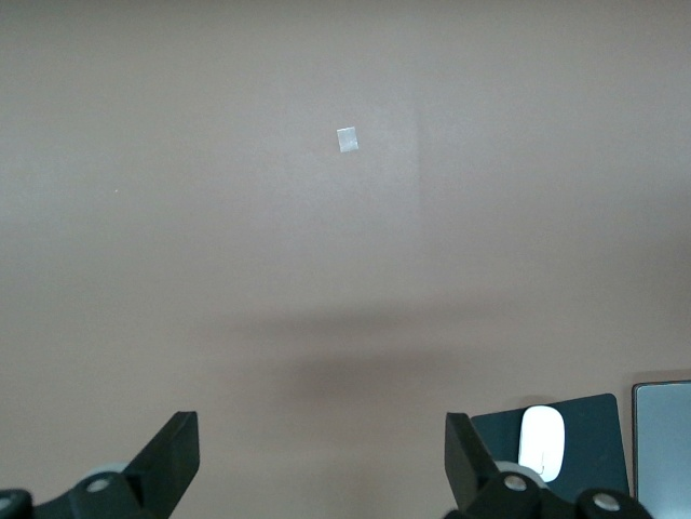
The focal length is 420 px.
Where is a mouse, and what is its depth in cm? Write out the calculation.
Location: (543, 437)
Opposite edges: (539, 473), (545, 405)
Size in pixels = √((545 - 539)² + (473 - 405)²) = 68 px
True size ≈ 9.2 cm
Distance = focal length · true size / size in pixels = 420 · 9.2 / 68 = 56.8 cm
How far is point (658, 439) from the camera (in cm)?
56.2
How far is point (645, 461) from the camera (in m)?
0.568
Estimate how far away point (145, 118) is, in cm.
55.2
